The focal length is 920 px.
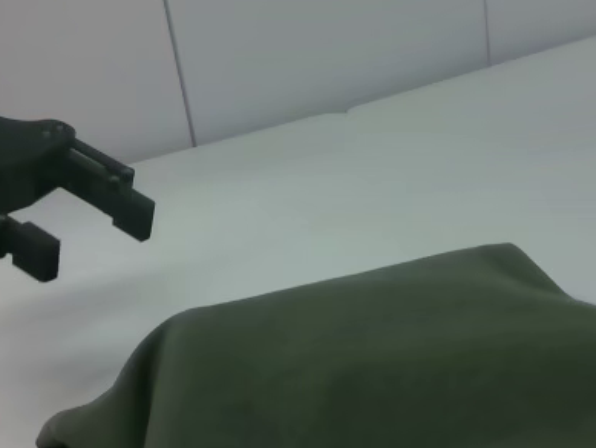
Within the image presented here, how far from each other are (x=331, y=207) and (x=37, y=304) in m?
0.214

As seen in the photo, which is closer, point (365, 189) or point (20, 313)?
point (20, 313)

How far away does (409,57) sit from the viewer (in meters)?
1.067

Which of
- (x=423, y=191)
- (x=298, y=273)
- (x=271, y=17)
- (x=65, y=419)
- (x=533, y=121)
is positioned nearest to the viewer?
(x=65, y=419)

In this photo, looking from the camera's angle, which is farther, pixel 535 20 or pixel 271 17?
pixel 535 20

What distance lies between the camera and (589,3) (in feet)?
3.863

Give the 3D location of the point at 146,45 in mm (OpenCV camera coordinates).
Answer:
(-147, -173, 921)

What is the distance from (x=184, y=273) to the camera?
58.7 cm

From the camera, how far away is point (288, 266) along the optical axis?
56.7cm

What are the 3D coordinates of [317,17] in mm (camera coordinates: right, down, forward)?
(22, -219, 1000)

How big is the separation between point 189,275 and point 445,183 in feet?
0.696

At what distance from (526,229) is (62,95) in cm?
50.8

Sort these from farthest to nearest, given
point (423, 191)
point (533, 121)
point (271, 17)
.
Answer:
point (271, 17) → point (533, 121) → point (423, 191)

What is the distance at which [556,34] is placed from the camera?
3.821 feet

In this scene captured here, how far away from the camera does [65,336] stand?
0.522 m

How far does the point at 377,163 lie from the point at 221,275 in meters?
0.238

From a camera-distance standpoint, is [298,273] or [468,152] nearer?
[298,273]

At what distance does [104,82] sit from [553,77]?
1.506 ft

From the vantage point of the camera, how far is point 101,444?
37.9cm

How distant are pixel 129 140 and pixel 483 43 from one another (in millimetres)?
447

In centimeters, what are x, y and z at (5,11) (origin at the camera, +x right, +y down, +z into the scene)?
(-26.0, -18.8, 85.6)

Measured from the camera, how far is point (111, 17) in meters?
0.899

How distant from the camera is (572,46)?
113.8 centimetres
